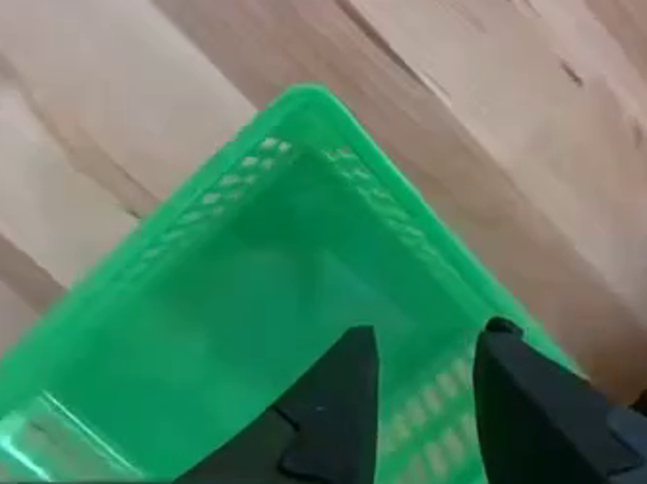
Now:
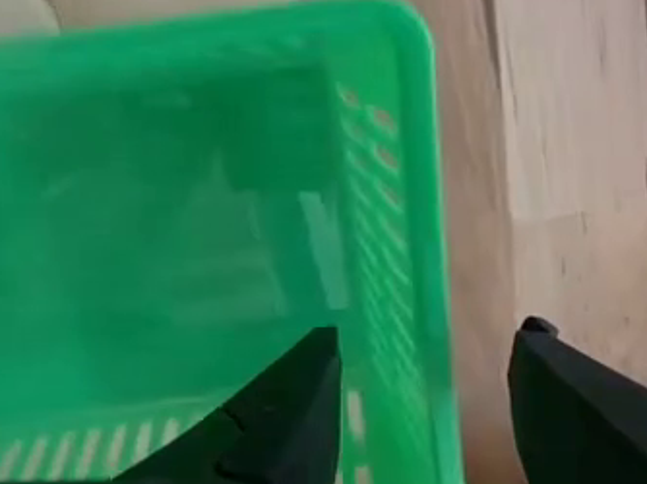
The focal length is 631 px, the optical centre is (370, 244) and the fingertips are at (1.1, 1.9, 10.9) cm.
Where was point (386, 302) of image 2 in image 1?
[436, 265]
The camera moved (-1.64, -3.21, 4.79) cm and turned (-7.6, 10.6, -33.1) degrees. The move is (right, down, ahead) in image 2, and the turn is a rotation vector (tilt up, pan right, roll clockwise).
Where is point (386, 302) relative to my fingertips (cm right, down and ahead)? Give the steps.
Match in image 1: (436, 265)
Lens distortion: small
Corrected for the turn = (436, 265) rotated by (7.6, -10.6, 33.1) degrees = (327, 185)
Shift in y = 185 - 302 = -117 px
Pixels from centre = 185 - 244 = -59 px
Depth = (focal length · move down - pixels from centre · move ahead) / shift = (631 · (-3.21) - (-59) · 4.79) / (-117) = (-2025.51 - (-282.61)) / (-117) = -1742.9 / (-117) = 14.9 cm
Right of the camera = (x - centre x) · depth / focal length = (386 - 370) · 14.9 / 631 = 0.4 cm
Down from the camera = (y - centre y) · depth / focal length = (302 - 244) · 14.9 / 631 = 1.4 cm
Offset = (right, down, depth) - fingertips = (0.4, 1.4, 14.9) - (1.1, 1.9, 10.9) = (-0.7, -0.5, 4.0) cm
Between the fingers? no
